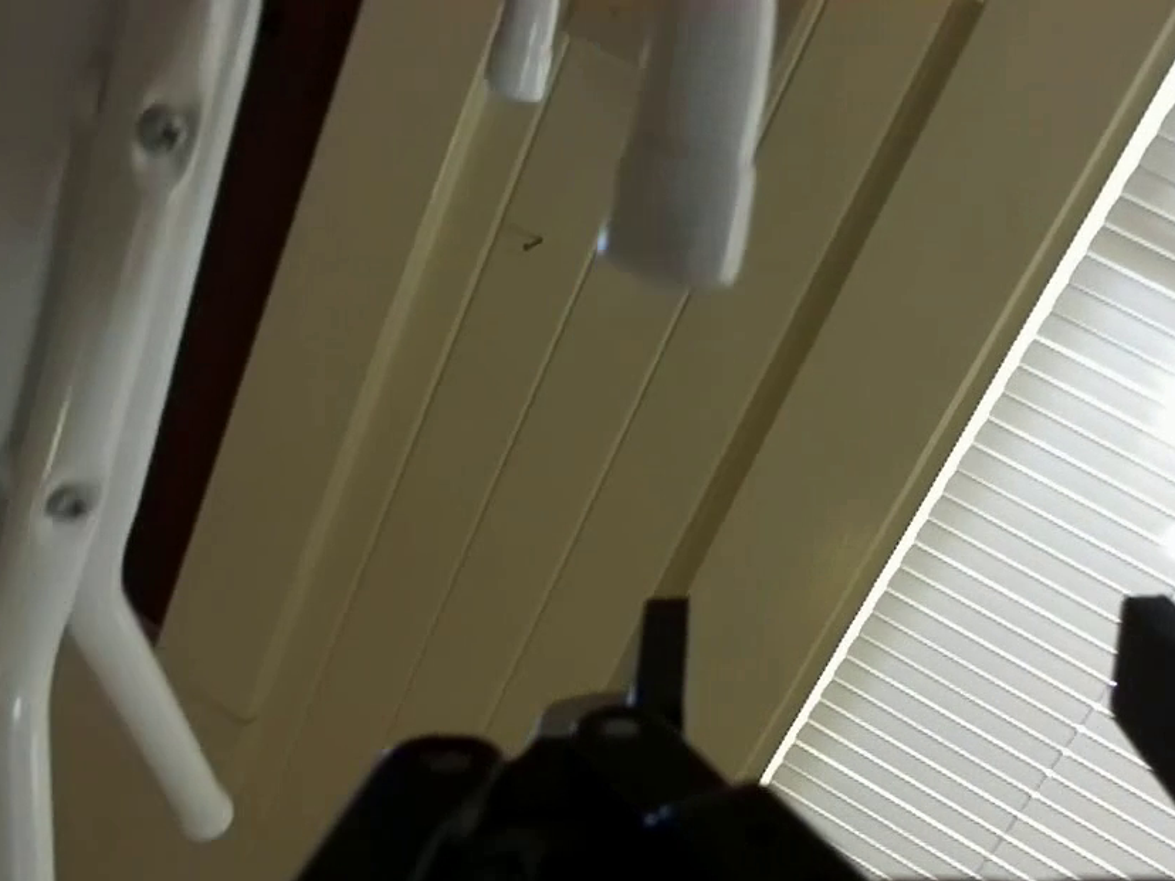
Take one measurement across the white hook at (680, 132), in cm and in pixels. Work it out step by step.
Real size ≈ 1.6 cm
Opposite edges: (635, 121), (756, 151)
Size in the image = √((756 - 635)² + (151 - 121)²) = 125 px
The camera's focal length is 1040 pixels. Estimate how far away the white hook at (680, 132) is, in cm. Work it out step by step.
Distance from the camera = focal length · real size / size in the image = 1040 · 1.6 / 125 = 13.3 cm
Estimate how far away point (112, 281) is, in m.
0.204
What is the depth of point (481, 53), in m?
0.809
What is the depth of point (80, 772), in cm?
110.1
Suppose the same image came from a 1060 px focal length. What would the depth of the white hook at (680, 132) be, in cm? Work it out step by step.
Distance from the camera = focal length · real size / size in the image = 1060 · 1.6 / 125 = 13.6 cm
